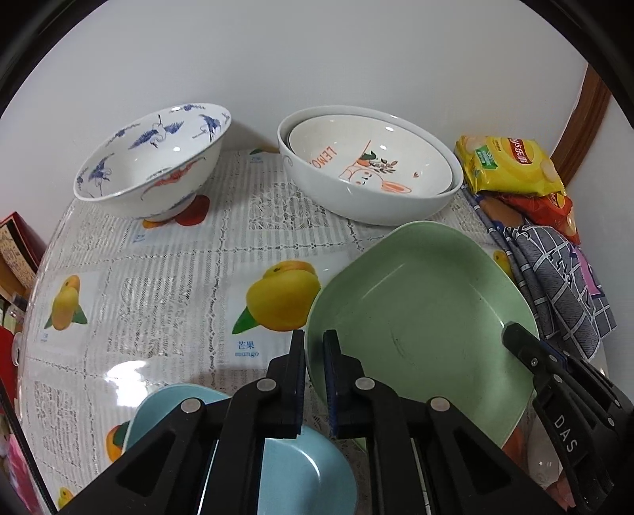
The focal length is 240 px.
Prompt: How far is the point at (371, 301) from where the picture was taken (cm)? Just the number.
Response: 15.0

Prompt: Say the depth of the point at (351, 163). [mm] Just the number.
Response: 275

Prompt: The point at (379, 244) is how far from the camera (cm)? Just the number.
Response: 14.1

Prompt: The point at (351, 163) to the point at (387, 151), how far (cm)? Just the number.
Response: 5.5

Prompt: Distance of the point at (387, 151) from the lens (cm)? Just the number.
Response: 27.9

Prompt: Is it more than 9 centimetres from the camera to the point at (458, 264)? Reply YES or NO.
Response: YES.

